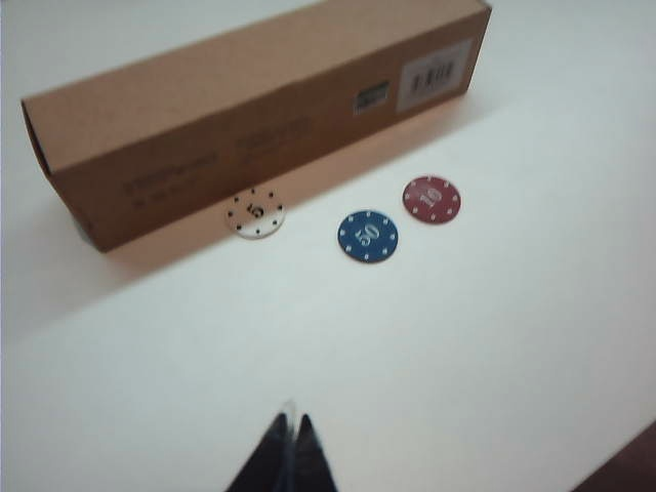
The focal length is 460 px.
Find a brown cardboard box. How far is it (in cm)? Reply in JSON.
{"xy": [247, 97], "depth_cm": 26.1}
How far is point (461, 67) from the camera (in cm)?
34.3
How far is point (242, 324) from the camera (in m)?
0.261
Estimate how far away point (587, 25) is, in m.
0.425
